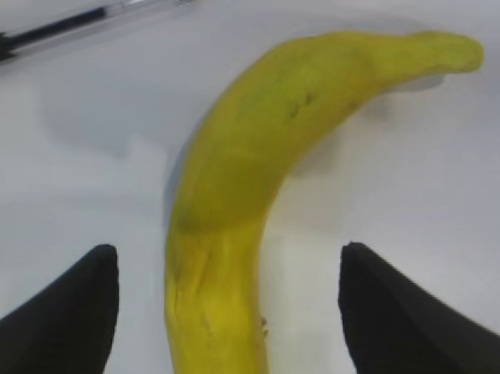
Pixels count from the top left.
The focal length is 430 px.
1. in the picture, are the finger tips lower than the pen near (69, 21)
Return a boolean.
True.
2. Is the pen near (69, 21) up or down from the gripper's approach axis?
The gripper should go up.
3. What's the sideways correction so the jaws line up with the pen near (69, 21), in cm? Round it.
6 centimetres left, roughly.
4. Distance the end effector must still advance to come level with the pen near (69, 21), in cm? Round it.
Something like 8 centimetres.
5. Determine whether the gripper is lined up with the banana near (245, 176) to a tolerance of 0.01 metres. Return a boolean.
False
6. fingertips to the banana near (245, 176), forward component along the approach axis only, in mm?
Roughly 25 millimetres ahead of the tips.
